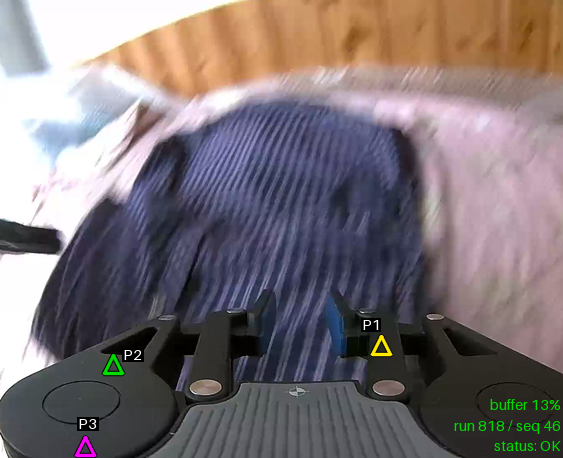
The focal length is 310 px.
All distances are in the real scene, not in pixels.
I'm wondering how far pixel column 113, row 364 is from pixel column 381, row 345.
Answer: Roughly 7.0 centimetres.
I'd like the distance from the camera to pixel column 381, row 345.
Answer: Depth: 7.4 centimetres.
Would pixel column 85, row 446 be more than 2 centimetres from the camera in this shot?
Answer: yes
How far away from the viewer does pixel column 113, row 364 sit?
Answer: 6.3 centimetres, roughly.
